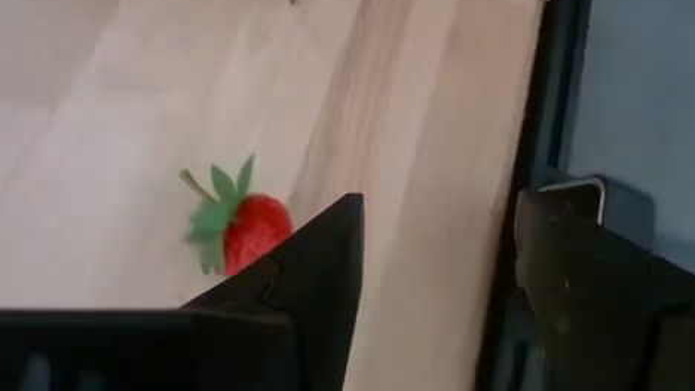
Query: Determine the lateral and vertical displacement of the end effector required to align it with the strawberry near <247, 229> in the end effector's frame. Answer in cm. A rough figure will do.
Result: 6 centimetres to the left, then 3 centimetres down
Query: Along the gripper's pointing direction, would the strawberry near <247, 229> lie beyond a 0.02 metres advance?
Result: Yes
